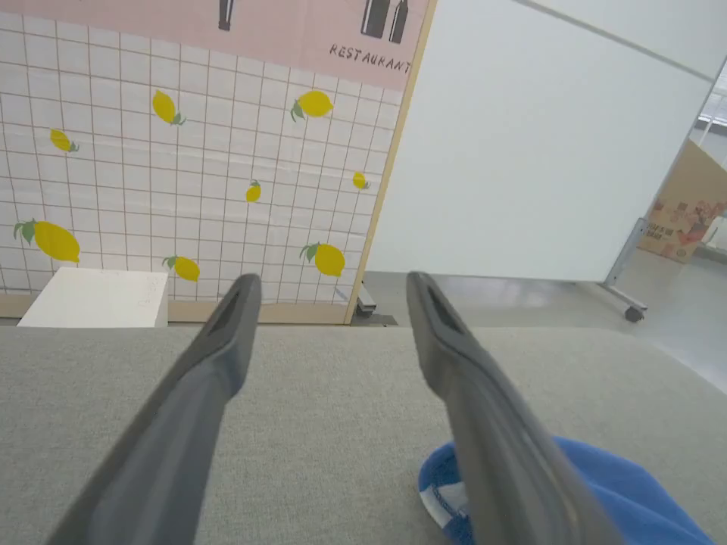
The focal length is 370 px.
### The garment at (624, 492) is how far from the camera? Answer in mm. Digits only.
231

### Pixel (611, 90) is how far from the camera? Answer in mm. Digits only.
1133

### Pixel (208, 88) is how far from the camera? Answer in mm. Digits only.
636

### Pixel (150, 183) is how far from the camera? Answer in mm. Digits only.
683

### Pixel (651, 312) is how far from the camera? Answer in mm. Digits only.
1615

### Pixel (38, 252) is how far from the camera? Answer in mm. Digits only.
676

